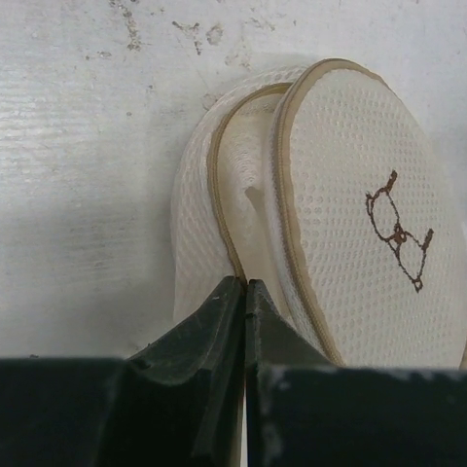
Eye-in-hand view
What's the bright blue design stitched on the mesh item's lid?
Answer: It's brown, not blue; looks like eyeglasses
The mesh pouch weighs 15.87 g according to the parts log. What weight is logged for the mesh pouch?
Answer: 15.87 g
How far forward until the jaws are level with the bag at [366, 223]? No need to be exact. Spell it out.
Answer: Four centimetres.
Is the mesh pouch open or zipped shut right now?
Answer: Open
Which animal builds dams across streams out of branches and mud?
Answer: Beaver
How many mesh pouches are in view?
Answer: One
